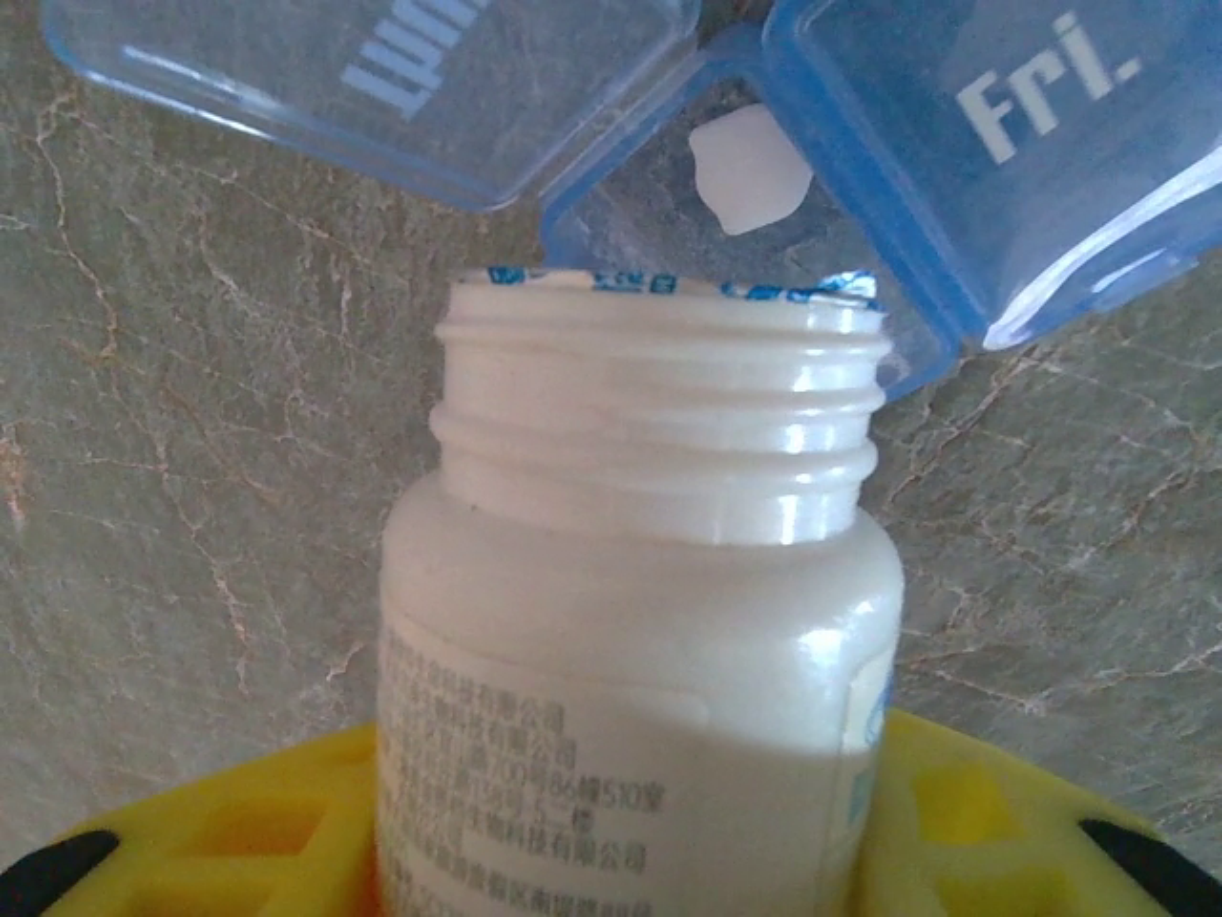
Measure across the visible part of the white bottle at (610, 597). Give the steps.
Actual span ≈ 4.2 cm
Endpoints: (382, 591), (901, 606)
Span in pixels = √((901 − 382)² + (606 − 591)²) = 519 px
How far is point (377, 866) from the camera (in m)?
0.07
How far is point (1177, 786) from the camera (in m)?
0.15
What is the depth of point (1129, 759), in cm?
14.3
